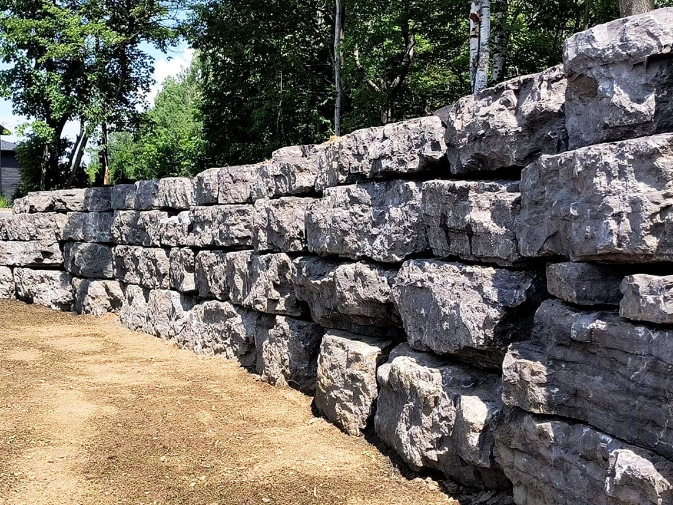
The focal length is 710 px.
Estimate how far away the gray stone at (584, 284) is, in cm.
309.0
